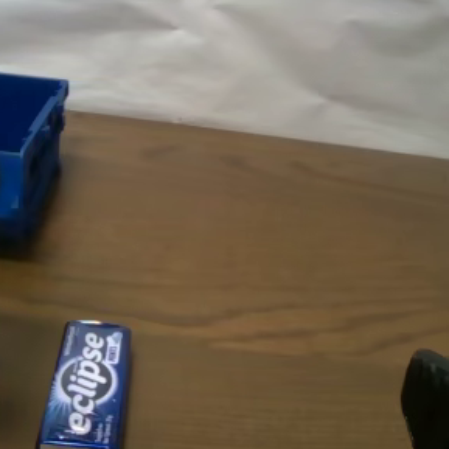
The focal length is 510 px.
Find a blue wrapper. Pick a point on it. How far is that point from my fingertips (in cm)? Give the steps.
Where the fingertips would meet: pixel (167, 350), depth ≈ 9.9 cm
Blue wrapper: pixel (81, 429), depth ≈ 23.5 cm
Forward = object depth - fingertip depth = 23.5 - 9.9 = 13.6 cm
Right of the fingertips ≈ -4.0 cm
Down from the fingertips ≈ 7.9 cm
Distance = √(forward² + right² + down²) = √(13.6² + (-4.0)² + 7.9²) = 16.2 cm
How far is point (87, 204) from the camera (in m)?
0.446
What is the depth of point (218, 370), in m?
0.307
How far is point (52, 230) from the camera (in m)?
0.406
